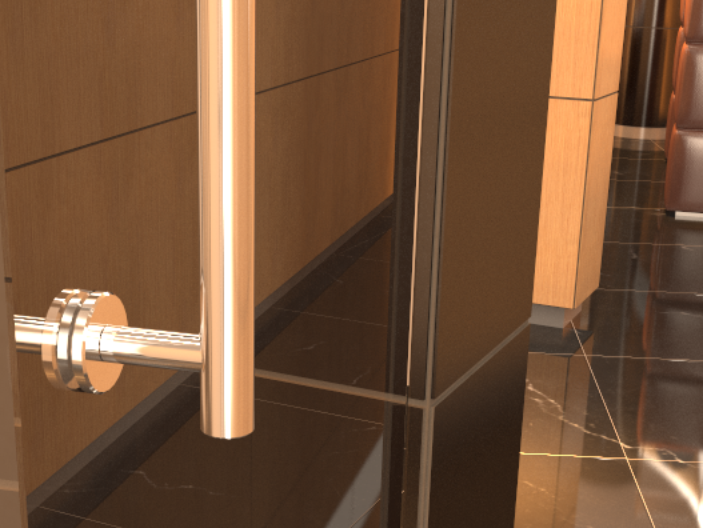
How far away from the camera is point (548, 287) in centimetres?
481

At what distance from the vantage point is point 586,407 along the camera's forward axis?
3.99 meters

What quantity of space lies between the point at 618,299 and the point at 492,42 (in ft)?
13.5

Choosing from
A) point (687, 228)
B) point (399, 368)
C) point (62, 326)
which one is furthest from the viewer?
point (687, 228)

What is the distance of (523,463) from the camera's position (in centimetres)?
352

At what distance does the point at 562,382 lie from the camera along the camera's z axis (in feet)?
13.9

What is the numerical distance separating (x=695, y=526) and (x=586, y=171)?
1.85 meters

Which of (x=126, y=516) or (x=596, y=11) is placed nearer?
(x=126, y=516)

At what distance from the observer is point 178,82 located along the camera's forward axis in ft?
2.03

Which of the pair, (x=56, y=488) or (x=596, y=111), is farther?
(x=596, y=111)

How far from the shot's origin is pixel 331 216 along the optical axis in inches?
37.4

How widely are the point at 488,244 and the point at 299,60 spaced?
2.28 feet

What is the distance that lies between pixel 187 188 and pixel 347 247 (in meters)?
0.38

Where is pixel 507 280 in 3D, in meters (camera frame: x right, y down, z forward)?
(0.21, 0.02, 1.58)

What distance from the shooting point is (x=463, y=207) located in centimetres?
137

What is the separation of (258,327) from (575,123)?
4.00 meters

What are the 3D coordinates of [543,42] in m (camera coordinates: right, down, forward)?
(0.25, -0.29, 1.58)

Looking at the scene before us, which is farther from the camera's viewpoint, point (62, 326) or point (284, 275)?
point (284, 275)

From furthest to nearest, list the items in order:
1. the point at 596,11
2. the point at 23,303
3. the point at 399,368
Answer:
the point at 596,11 > the point at 399,368 > the point at 23,303

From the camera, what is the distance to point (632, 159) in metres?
9.31

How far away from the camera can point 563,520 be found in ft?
10.3

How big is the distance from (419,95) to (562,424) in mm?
2731

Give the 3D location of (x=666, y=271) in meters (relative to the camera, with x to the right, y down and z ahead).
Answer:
(1.55, 0.04, 5.87)
